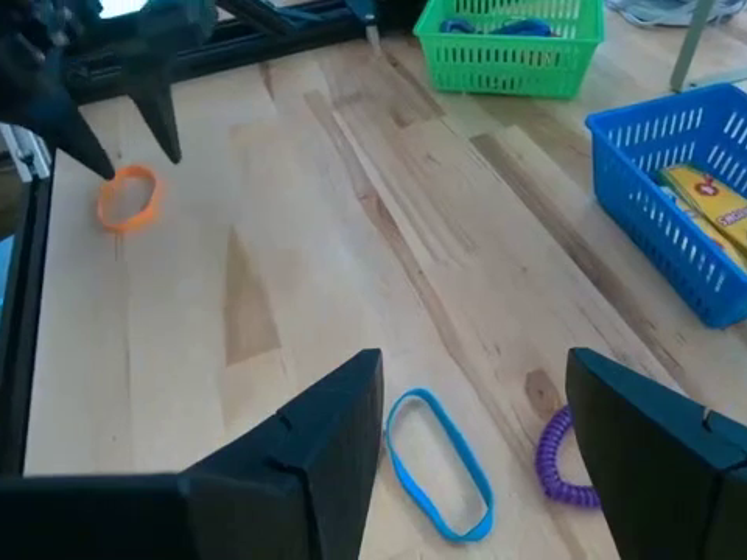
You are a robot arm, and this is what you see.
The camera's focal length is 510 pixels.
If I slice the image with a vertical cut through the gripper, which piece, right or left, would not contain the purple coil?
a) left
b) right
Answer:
a) left
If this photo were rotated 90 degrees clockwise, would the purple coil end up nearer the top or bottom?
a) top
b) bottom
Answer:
b) bottom
